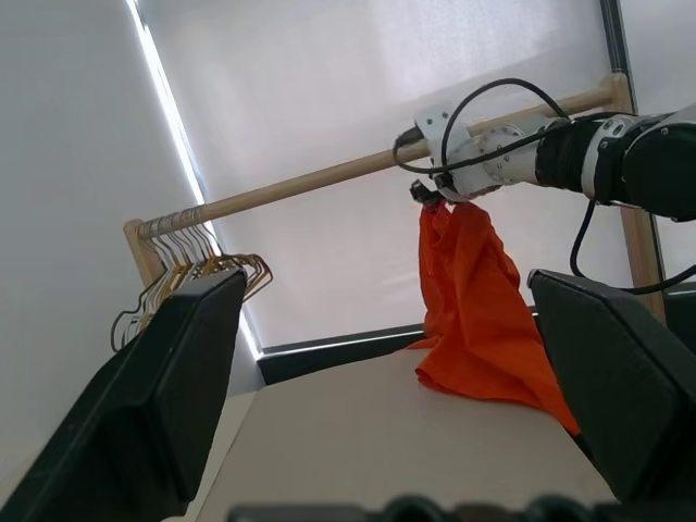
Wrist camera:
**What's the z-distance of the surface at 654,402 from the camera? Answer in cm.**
about 6.5 cm

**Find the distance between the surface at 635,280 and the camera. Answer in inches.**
about 23.4 in

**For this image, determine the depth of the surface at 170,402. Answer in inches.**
about 2.6 in

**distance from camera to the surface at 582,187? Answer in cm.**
about 35.4 cm

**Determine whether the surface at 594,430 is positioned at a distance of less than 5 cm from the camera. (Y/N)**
N

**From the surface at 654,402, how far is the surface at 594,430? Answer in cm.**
about 1.9 cm

